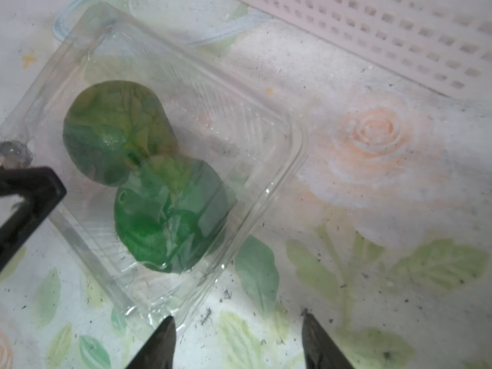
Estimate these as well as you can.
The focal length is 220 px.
L/R offset to the green fruit at [117, 129] from the tips? I need it in inches.
Answer:
About 3.1 inches to the left, I think.
I need to line up with the container at [233, 130]. How far sideways? I need it in inches.
Answer:
About 0.2 inches to the left, I think.
How much do I need to move up or down, in my own frame, to center the gripper on the container at [233, 130]? I need it in inches.
Answer:
Offset is 2.2 inches up.
How far must the jaws travel forward to reach the level of the green fruit at [117, 129]? I need it in inches.
Answer:
Roughly 3.2 inches.
